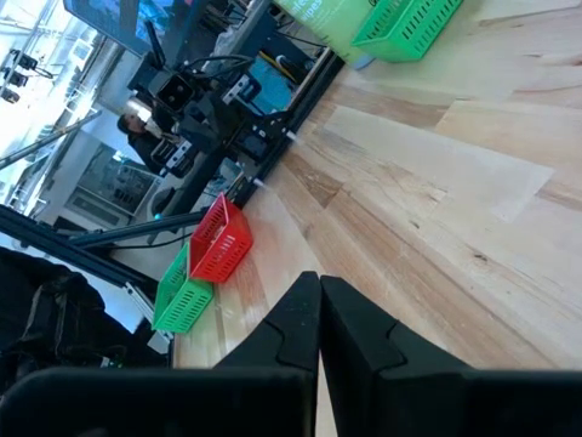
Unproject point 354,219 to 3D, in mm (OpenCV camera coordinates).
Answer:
(68, 1, 421)

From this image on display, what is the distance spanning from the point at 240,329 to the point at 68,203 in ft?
13.64

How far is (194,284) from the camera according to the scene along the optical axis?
0.62 metres

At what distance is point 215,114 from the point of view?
529mm

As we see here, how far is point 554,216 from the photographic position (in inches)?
9.47

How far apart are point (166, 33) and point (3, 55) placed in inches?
128.04

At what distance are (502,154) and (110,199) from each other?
4330 mm

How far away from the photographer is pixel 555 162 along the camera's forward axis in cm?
25.9

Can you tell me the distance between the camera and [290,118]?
76.1cm

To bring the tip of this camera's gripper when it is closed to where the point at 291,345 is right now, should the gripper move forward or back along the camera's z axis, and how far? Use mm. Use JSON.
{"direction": "back", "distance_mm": 45}

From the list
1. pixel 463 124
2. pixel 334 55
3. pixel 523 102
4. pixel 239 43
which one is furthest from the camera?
pixel 239 43

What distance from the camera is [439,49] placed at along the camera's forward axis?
0.46 meters

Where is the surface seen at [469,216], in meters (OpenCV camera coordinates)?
(0.133, -0.001, 0.295)

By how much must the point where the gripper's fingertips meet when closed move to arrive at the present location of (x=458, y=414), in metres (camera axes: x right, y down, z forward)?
(0.008, 0.000, -0.071)

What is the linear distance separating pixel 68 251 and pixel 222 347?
1.295 feet

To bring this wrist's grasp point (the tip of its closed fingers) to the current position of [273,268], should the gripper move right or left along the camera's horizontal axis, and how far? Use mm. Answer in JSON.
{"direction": "left", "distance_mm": 31}

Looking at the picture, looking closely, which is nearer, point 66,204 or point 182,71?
point 182,71

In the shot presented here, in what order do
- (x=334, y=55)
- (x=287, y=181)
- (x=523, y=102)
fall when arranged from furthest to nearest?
(x=334, y=55) → (x=287, y=181) → (x=523, y=102)

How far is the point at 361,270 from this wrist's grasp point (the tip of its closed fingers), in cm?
26.5

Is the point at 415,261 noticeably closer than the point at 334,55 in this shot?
Yes

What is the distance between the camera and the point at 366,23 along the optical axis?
0.55 metres

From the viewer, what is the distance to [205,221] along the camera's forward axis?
0.73 meters

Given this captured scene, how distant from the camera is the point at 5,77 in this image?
349.7 cm

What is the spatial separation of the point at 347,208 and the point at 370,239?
0.07m

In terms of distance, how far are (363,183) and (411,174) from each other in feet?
0.24

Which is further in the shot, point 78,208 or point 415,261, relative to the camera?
point 78,208

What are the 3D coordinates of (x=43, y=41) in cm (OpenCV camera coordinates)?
(-228.5, -162.6, 354.5)
